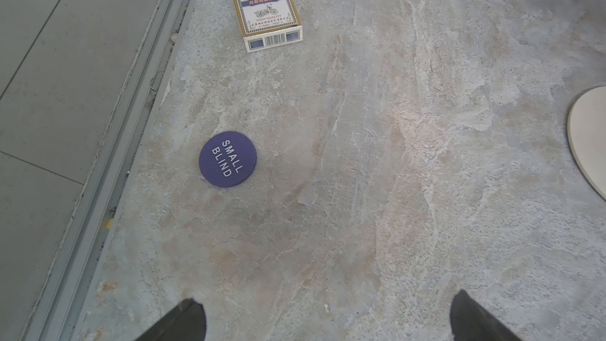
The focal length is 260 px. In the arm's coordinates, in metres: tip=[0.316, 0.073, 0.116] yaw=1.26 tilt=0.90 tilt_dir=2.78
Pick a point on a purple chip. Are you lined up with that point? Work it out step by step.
Purple chip: at (228, 152)
Where the gripper would land if lowered straight down: (321, 297)
Offset right in the image ≈ -0.080 m
Offset up in the image ≈ 0.104 m
Image right, in the arm's axes = (cos(yaw), sin(yaw)) = (cos(1.26), sin(1.26)) = (0.306, 0.952)
Image up, in the arm's axes = (-sin(yaw), cos(yaw)) = (-0.952, 0.306)
Move = offset right * image right + offset up * image up = -0.080 * (0.306, 0.952) + 0.104 * (-0.952, 0.306) = (-0.123, -0.044) m
Goal = tip + move = (0.316, 0.073) + (-0.123, -0.044) = (0.193, 0.029) m
Length of the move = sqrt((-0.123)^2 + (-0.044)^2) = 0.131 m
Lined up (within 0.02 m)? 0.131 >= 0.02, so no
